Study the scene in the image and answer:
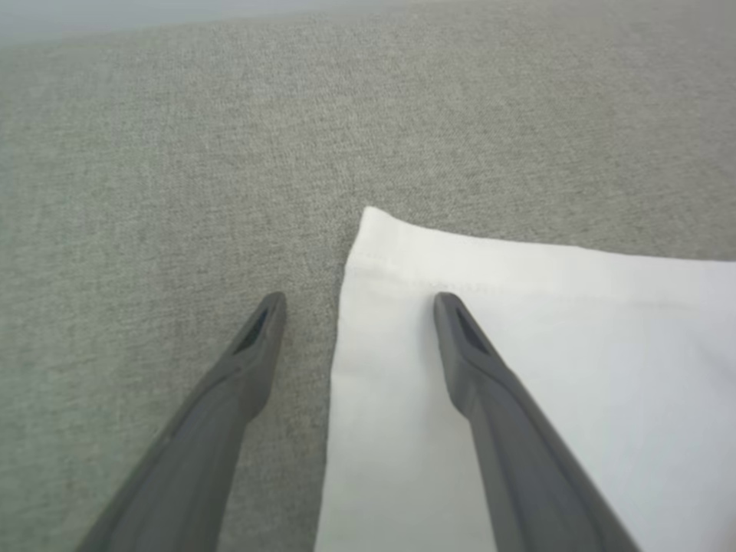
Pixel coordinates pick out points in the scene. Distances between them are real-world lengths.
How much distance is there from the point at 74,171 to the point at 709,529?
182 millimetres

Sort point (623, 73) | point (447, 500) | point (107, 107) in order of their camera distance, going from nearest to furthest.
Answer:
point (447, 500) < point (107, 107) < point (623, 73)

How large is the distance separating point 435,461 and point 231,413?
0.043 m

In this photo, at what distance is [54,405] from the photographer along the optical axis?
0.080 meters

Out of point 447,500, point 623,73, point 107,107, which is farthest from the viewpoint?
point 623,73

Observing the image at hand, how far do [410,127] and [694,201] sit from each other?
0.090 metres

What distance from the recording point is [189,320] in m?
0.089

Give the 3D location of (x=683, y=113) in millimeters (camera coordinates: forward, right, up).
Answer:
(130, 112, 58)

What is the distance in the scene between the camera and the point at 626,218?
0.108 metres

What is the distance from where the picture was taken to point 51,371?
0.082m

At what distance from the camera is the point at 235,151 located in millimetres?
109

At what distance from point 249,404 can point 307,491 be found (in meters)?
0.022

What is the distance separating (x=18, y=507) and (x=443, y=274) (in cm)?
10.8

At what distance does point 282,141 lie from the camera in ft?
0.366

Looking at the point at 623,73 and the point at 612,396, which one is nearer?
the point at 612,396

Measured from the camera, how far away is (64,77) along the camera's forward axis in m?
0.122

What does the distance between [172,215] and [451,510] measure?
98 mm

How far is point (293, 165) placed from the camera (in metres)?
0.108

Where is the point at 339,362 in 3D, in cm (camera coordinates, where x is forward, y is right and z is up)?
(8.7, -0.7, -2.0)

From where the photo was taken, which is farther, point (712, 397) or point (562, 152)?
point (562, 152)

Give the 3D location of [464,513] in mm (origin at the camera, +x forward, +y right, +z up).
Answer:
(76, 19, -48)

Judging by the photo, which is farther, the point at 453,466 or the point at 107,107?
the point at 107,107

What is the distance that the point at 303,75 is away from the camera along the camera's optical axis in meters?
0.125
